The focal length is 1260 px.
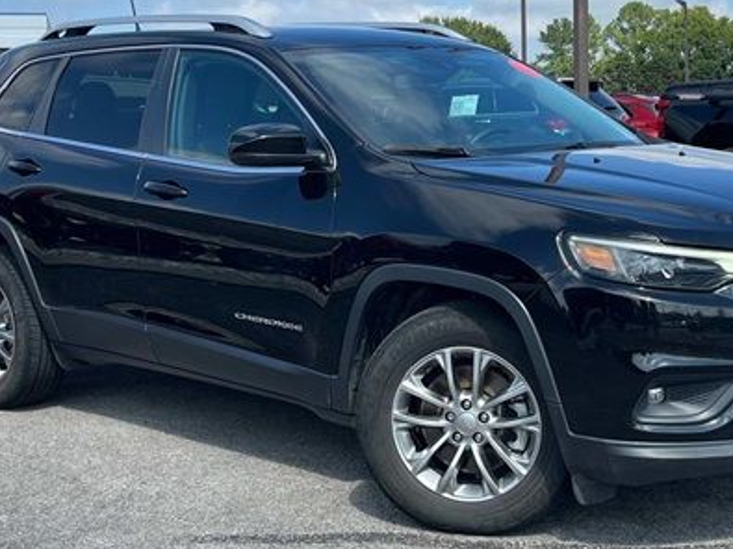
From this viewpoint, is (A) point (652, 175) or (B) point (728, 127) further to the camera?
(B) point (728, 127)

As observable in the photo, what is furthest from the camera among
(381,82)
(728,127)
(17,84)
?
(728,127)

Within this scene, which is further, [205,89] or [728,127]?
[728,127]

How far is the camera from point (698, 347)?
12.2ft

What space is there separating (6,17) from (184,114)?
54.3m

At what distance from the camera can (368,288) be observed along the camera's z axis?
4326 mm

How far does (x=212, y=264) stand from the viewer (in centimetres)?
488

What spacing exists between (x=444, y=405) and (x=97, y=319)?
1960 mm

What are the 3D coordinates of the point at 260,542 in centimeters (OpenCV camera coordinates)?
(-35, 89, 423)

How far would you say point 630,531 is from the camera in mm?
4192

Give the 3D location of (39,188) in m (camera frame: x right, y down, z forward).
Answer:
(-1.47, -0.39, 5.75)

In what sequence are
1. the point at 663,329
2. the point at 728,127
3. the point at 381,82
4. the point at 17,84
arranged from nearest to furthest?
1. the point at 663,329
2. the point at 381,82
3. the point at 17,84
4. the point at 728,127

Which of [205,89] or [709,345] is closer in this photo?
[709,345]

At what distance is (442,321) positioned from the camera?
4138 mm

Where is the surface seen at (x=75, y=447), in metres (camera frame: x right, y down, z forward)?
(-1.23, 0.73, 5.45)

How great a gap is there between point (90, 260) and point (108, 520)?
137 cm

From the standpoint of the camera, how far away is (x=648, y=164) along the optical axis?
4.53m

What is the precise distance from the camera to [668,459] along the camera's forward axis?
12.4 feet

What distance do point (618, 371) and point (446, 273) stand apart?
2.20 ft

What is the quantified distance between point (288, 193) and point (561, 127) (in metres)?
1.27

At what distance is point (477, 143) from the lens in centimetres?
476

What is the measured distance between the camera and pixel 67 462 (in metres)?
5.24

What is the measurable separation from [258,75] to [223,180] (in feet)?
1.50
